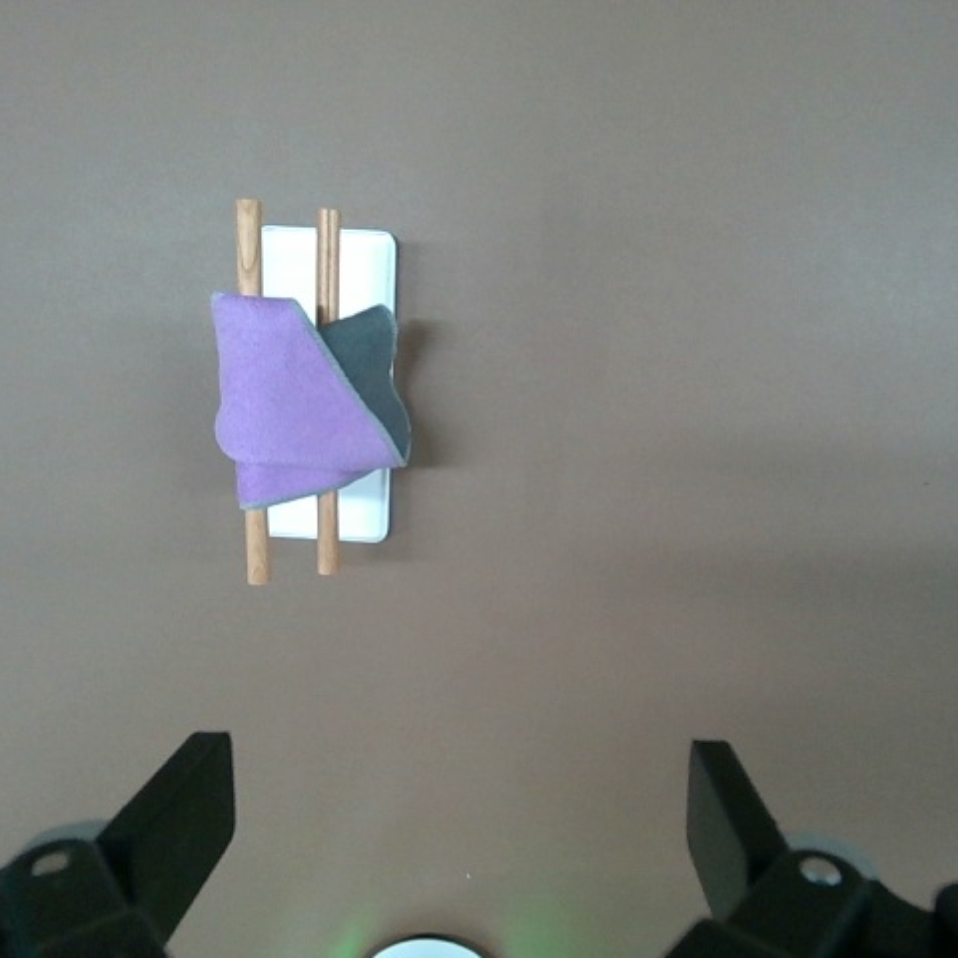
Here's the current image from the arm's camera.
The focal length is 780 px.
Vertically, in the gripper's view, how far is the towel at (312, 418) from the jaws' center line? Answer in a sentence. -> In the end effector frame, the vertical misalignment between the approach axis and the towel at (312, 418) is 8 cm up.
Figure out whether the towel at (312, 418) lies left or right of the hand. Answer in a sentence. -> The side of the gripper that the towel at (312, 418) is on is the left.
Would the gripper still be short of the towel at (312, 418) after advancing 70 cm in the direction it points? Yes or no? -> No.
